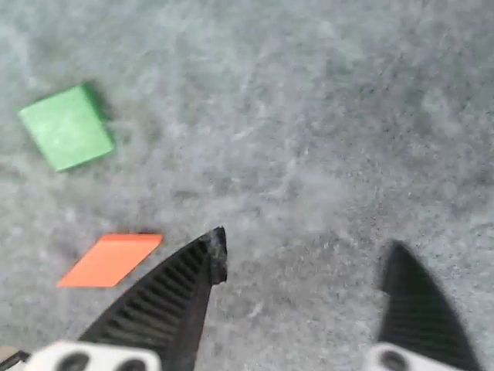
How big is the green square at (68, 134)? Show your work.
Real size ≈ 3.6 cm
Edges: (53, 96), (80, 163)
Size in pixels = sqrt((80 - 53)^2 + (163 - 96)^2) = 72 px
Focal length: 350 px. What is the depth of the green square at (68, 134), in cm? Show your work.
Depth = focal length * real size / size in pixels = 350 * 3.6 / 72 = 17.5 cm
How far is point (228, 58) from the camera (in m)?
0.169
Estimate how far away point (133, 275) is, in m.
0.221
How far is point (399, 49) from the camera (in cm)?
16.9
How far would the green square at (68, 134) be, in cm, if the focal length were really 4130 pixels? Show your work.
Depth = focal length * real size / size in pixels = 4130 * 3.6 / 72 = 206.5 cm
